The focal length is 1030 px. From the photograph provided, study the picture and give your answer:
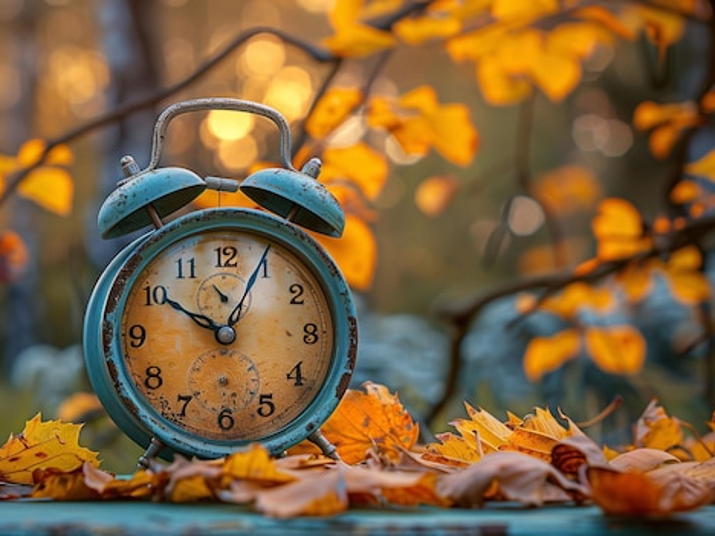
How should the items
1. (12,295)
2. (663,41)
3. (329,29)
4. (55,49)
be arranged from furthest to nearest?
(55,49), (329,29), (12,295), (663,41)

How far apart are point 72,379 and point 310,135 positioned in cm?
280

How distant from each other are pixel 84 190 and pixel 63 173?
17399 millimetres

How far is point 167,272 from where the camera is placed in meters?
1.42

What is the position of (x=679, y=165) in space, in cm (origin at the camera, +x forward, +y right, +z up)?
(310, 96, 30)

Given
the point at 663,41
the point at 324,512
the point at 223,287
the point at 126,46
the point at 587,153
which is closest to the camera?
the point at 324,512

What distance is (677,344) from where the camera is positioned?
502 cm

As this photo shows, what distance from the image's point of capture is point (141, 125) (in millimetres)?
3573

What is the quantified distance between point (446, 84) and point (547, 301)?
45.2 ft

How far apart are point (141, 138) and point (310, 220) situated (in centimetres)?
219

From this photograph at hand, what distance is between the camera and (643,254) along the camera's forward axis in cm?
270

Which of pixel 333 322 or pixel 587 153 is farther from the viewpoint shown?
pixel 587 153

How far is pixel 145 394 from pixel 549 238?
12.4m

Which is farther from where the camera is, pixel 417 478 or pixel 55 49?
pixel 55 49

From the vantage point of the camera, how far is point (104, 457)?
107 inches

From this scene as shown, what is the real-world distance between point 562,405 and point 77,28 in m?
19.4

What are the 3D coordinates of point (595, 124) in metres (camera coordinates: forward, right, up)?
(15.25, 3.49, 2.11)

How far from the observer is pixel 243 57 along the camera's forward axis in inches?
855

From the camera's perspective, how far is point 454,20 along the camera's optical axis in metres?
2.30

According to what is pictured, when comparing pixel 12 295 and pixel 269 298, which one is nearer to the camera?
pixel 269 298

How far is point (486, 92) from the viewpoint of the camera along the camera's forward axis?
9.86 ft

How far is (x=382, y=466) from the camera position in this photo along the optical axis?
1276 mm

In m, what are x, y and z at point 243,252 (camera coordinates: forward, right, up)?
(1.45, -0.16, 0.02)
